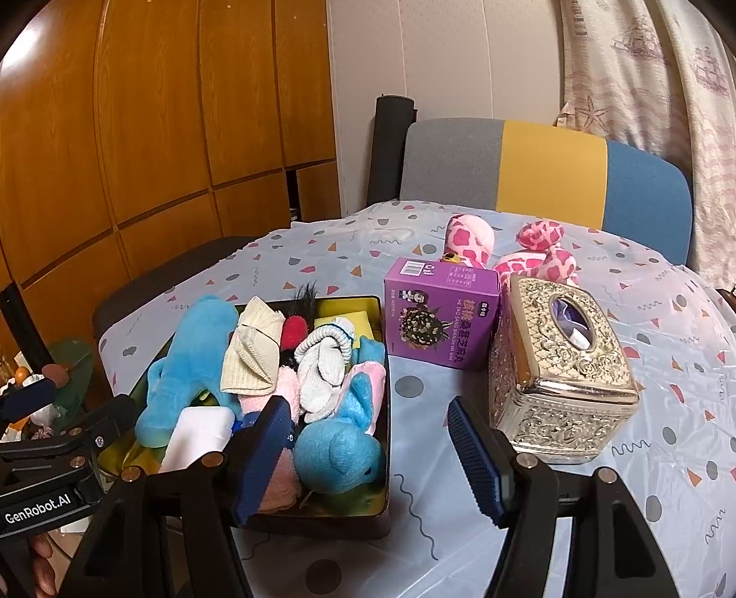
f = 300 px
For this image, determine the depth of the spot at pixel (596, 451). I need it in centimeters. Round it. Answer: Approximately 18 cm.
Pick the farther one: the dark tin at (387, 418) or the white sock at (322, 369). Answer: The white sock is further.
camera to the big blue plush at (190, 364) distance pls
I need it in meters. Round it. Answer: Somewhere near 0.26 m.
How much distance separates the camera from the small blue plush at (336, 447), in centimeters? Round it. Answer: The camera is 17 cm from the small blue plush at (336, 447).
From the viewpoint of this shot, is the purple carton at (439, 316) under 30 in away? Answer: yes
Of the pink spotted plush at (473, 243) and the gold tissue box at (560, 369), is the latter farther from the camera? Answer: no
